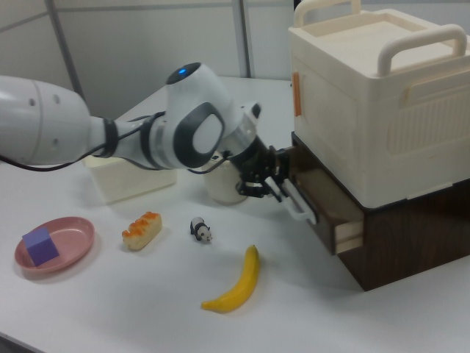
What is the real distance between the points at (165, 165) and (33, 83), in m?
0.261
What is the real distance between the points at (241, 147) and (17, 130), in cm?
39.6
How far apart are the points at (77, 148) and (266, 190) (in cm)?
44.1
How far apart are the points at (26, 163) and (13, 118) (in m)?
0.070
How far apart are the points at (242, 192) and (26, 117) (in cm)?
47.1
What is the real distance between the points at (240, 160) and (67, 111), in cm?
36.2
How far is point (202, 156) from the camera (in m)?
0.725
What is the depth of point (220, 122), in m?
0.746
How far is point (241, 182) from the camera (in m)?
0.902
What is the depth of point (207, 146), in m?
0.728
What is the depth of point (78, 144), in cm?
57.6
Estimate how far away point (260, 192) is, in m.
0.918
